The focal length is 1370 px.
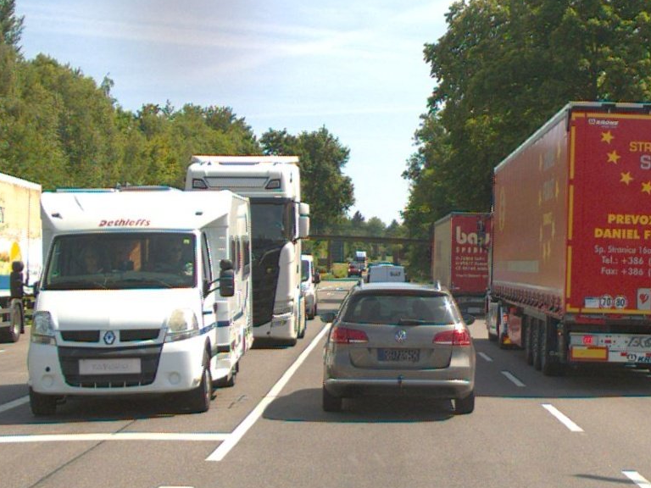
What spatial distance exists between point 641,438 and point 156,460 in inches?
198

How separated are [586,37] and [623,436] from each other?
4363 cm

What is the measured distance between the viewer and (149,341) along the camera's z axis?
15.2 metres

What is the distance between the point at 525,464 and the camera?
38.1 ft

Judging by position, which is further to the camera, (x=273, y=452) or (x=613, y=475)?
(x=273, y=452)

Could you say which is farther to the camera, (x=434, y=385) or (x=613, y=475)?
(x=434, y=385)

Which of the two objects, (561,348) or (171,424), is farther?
(561,348)

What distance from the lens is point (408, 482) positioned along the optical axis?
10621mm

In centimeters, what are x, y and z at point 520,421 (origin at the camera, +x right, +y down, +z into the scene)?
(221, 192, 1541)

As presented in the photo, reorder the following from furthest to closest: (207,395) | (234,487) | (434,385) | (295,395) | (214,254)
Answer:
(295,395)
(214,254)
(207,395)
(434,385)
(234,487)

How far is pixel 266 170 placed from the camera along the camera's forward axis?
2924 centimetres

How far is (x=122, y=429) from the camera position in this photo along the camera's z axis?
14.6 meters

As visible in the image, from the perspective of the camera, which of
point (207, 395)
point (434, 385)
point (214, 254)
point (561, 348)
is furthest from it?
point (561, 348)

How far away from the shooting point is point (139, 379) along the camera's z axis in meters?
15.1

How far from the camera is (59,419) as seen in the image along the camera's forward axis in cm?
1570

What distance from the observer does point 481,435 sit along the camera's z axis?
14.2 meters

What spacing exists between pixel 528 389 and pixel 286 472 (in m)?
9.55

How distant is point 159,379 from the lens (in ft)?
49.3

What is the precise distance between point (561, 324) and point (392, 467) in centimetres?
1057

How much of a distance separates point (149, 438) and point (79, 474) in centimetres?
238

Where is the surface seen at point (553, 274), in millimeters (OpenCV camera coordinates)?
(3574, 444, 21321)

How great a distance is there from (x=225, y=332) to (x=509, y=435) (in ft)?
15.1

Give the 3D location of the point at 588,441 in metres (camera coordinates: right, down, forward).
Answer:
(2.62, 1.87, 13.43)
